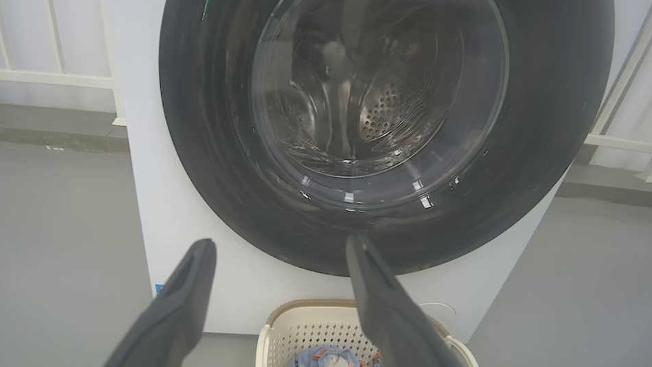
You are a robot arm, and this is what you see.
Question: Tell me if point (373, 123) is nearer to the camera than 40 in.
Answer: Yes.

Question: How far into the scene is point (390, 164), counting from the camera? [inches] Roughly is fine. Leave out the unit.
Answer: 20

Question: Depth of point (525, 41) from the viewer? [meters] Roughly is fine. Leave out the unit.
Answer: 0.39

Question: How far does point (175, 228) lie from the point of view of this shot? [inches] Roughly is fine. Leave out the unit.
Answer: 19

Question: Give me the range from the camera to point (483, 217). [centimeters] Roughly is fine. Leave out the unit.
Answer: 47

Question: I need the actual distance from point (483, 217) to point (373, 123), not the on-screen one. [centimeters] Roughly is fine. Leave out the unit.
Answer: 19

